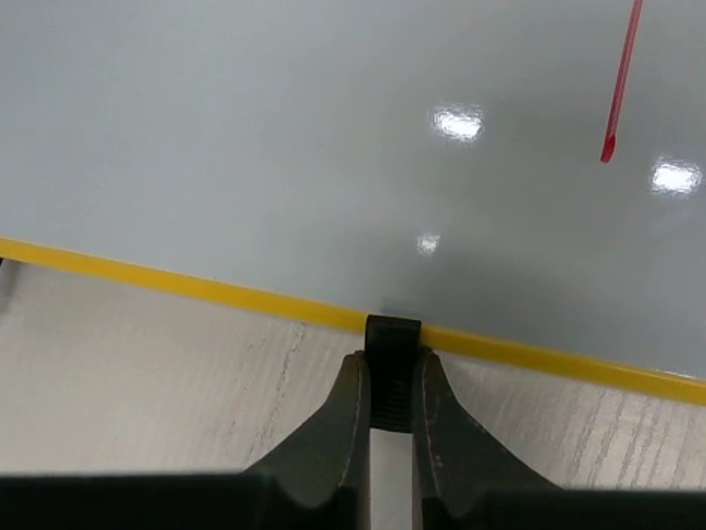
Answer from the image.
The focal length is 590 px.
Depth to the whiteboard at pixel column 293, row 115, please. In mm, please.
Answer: 177 millimetres, roughly.
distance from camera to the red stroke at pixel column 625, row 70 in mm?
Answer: Somewhere near 150 millimetres.
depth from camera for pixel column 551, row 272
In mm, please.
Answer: The camera is 160 millimetres from pixel column 551, row 272.
